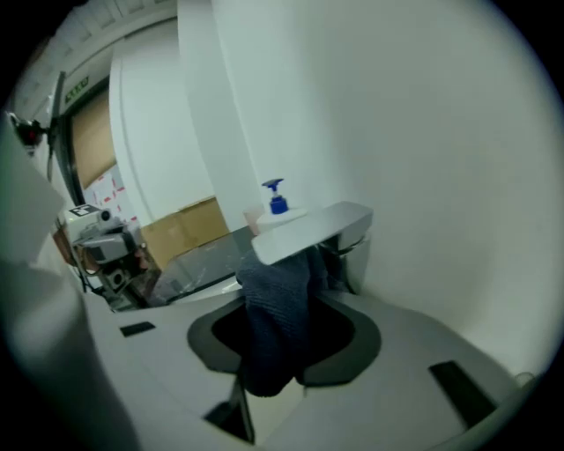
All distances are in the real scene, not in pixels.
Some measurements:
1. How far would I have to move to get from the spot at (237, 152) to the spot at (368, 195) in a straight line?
approximately 21.9 in
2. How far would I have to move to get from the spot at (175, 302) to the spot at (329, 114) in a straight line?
approximately 20.9 in
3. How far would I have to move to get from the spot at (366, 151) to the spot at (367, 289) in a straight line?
approximately 8.9 in
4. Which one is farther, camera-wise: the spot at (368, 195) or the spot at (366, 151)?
the spot at (368, 195)
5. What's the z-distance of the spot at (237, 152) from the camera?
approximately 20.7 in
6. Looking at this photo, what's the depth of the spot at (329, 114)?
approximately 5.7 in
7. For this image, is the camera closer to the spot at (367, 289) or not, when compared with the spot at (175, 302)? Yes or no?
yes
